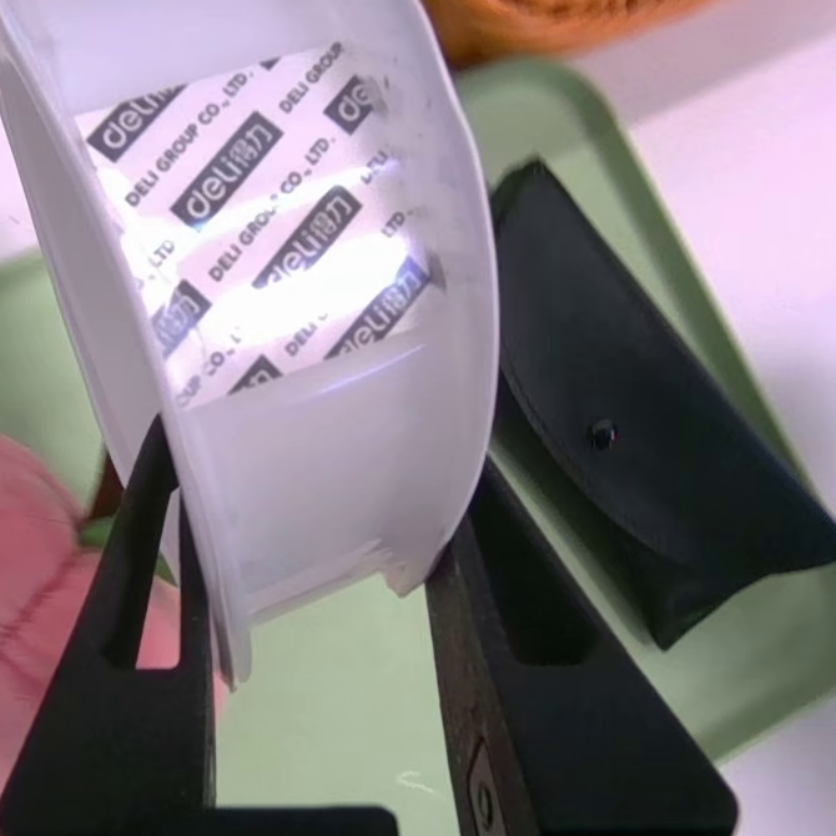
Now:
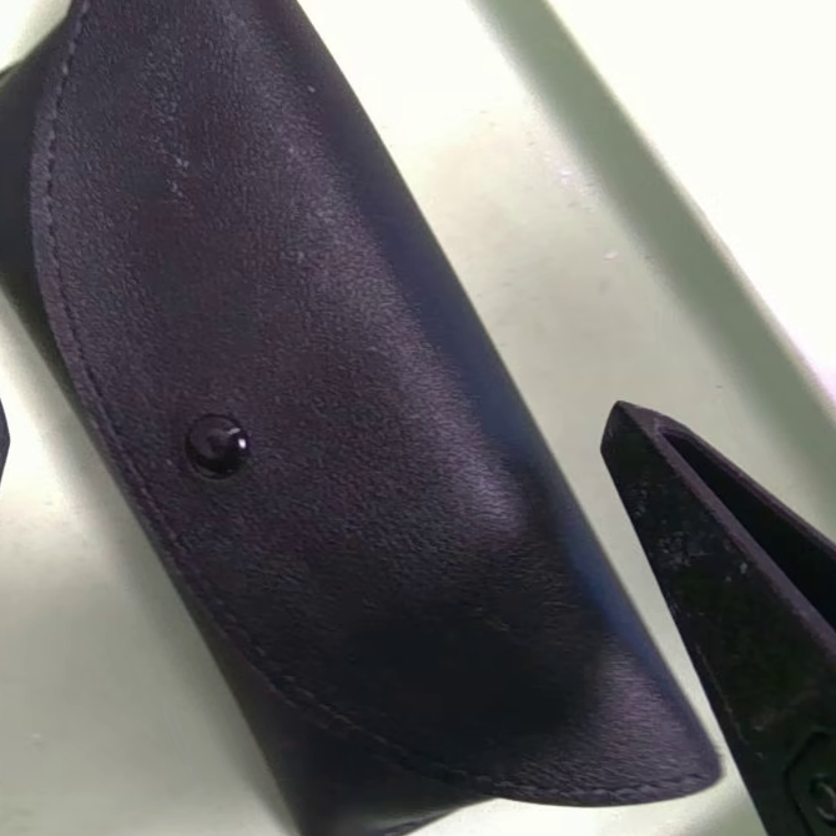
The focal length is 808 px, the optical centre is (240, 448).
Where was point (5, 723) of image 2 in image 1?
[372, 596]
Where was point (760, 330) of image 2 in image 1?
[781, 452]
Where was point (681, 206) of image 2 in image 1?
[746, 380]
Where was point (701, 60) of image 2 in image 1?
[762, 305]
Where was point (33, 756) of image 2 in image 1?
[384, 617]
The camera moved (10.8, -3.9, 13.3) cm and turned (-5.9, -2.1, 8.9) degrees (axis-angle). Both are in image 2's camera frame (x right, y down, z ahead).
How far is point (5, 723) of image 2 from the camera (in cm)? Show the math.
Match in image 1: (372, 596)
Lens distortion: small
With the camera's turn undone = (372, 596) rotated by (5.9, 2.1, -8.9) degrees = (416, 488)
Shift in x = 416 − 5 = 411 px
Pixels from centre = 416 − 240 = 176 px
Depth = (focal length × move right − pixels from centre × move ahead) ÷ shift = (808 × 10.8 − 176 × 13.3) ÷ 411 = (8726.4 − 2340.8) ÷ 411 = 6385.6 ÷ 411 = 15.5 cm
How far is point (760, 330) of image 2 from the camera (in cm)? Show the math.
Match in image 1: (781, 452)
Lens distortion: small
With the camera's turn undone = (781, 452) rotated by (5.9, 2.1, -8.9) degrees = (818, 278)
Shift in x = 818 − 760 = 58 px
Pixels from centre = 818 − 240 = 578 px
Depth = (focal length × move right − pixels from centre × move ahead) ÷ shift = (808 × 10.8 − 578 × 13.3) ÷ 58 = (8726.4 − 7687.4) ÷ 58 = 1039 ÷ 58 = 17.9 cm
